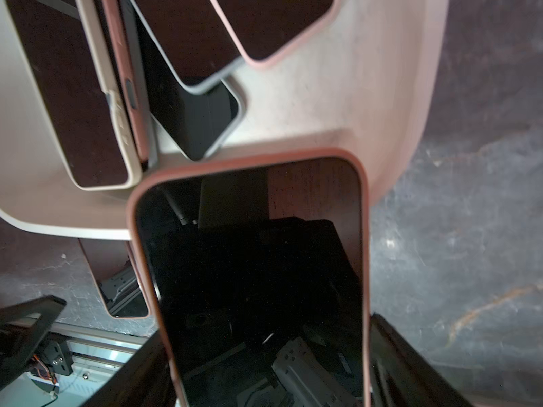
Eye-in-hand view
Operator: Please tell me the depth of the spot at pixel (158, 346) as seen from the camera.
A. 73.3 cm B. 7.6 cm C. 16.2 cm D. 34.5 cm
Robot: B.
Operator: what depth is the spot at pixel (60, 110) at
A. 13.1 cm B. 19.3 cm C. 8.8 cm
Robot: B.
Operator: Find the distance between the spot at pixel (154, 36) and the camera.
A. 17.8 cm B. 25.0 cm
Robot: A.
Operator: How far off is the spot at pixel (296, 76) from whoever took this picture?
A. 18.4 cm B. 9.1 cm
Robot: A.
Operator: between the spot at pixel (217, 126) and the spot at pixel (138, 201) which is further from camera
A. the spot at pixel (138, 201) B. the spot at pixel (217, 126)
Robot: B.
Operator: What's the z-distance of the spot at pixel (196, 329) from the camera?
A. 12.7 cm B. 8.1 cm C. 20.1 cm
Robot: B.
